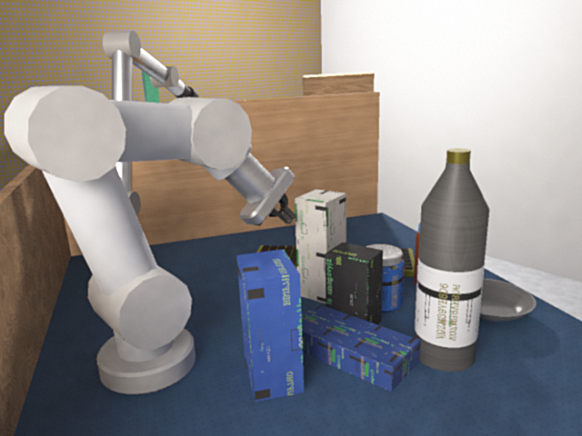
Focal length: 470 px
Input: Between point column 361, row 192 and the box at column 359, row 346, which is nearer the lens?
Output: box at column 359, row 346
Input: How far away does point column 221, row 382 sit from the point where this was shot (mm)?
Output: 669
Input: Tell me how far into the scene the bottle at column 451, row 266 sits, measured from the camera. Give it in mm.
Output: 631
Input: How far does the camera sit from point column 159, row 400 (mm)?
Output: 638
